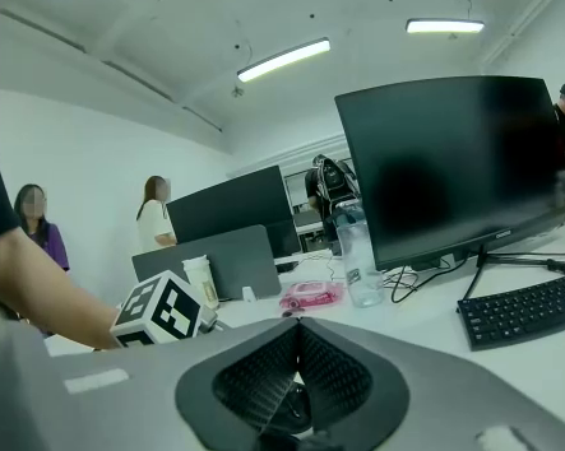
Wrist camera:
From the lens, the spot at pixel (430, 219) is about 31cm away.
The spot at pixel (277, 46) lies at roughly 218cm from the camera.
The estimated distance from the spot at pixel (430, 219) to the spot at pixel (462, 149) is 16cm.
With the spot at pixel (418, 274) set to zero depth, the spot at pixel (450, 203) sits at -17cm.
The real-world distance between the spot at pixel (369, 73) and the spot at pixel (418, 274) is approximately 378cm.
